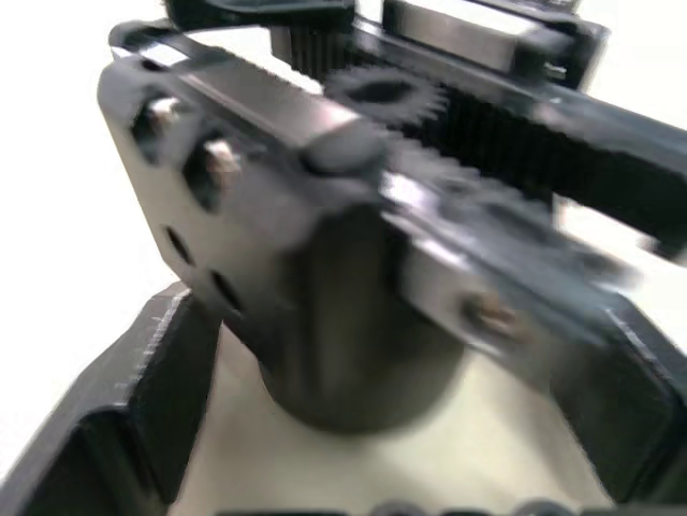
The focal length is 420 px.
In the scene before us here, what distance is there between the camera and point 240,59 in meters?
0.060

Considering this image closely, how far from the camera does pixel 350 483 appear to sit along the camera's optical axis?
3.17 inches

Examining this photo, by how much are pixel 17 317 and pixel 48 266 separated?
0.054ft

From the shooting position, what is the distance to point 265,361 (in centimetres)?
6.9

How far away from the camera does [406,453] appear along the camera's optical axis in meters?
0.085

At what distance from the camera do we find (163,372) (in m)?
0.067

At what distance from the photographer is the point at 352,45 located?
2.71 inches

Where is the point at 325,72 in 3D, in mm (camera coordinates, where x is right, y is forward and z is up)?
(-3, 76, 33)

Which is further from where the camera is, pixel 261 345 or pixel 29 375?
pixel 29 375

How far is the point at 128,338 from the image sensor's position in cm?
7.0

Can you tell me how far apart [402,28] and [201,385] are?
0.073 metres

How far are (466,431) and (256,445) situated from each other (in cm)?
4.3

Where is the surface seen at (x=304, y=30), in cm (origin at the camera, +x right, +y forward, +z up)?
(-0.6, 7.2, 3.9)

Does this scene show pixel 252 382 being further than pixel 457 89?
Yes

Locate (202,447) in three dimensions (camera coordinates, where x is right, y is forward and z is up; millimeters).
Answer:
(-27, 82, -38)

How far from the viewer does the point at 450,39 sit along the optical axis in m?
0.063

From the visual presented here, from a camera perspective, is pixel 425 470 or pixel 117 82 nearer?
pixel 117 82

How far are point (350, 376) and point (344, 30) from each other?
0.056m

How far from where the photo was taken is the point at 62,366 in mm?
93
